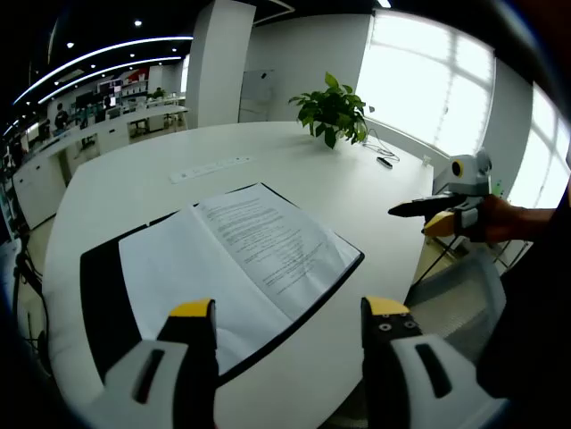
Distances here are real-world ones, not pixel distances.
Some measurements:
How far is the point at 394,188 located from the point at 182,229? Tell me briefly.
0.721 meters or so.

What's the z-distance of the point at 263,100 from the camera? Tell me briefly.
Its depth is about 2.859 meters.

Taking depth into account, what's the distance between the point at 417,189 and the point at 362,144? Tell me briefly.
I get 0.609 meters.

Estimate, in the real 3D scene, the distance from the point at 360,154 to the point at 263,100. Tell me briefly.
They're about 2.663 meters apart.

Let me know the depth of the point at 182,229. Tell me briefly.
Its depth is about 0.310 meters.

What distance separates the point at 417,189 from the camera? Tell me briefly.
It's about 0.730 meters away.

